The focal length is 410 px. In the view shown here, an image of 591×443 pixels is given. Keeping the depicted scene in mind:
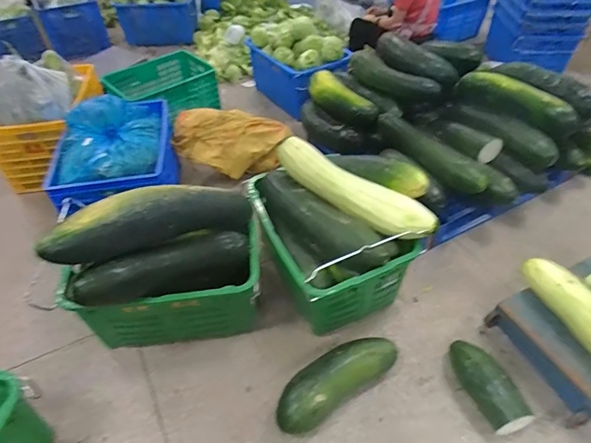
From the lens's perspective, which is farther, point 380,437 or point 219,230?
point 219,230

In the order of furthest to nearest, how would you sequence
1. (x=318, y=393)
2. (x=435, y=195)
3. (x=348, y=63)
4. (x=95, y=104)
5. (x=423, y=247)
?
(x=348, y=63), (x=95, y=104), (x=435, y=195), (x=423, y=247), (x=318, y=393)

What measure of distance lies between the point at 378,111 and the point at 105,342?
1681 millimetres

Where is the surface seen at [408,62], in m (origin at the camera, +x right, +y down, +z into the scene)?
(0.604, -0.847, 2.201)

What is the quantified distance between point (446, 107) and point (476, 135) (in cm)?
57.1

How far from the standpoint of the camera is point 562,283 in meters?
1.415

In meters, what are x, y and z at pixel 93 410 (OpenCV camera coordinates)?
(-0.718, 0.673, 1.467)

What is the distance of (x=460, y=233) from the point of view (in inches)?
80.49

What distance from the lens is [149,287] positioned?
4.565ft

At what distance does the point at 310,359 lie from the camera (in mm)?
1553

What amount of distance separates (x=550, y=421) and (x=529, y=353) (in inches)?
8.66

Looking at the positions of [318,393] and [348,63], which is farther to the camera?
[348,63]

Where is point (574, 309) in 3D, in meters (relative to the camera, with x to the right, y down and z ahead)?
(0.934, 0.294, 1.380)

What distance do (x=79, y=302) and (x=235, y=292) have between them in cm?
49.6

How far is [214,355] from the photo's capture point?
1.602 m

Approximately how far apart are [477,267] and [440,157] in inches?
21.14

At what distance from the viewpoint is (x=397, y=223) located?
4.853 ft

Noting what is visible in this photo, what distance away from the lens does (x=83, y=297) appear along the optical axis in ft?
4.242

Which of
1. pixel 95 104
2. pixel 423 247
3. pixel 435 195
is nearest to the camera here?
pixel 423 247

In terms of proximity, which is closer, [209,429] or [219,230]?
[209,429]

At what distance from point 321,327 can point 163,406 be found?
0.632 metres

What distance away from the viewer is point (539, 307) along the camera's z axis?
147.7 centimetres

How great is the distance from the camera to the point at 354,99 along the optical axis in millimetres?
2248
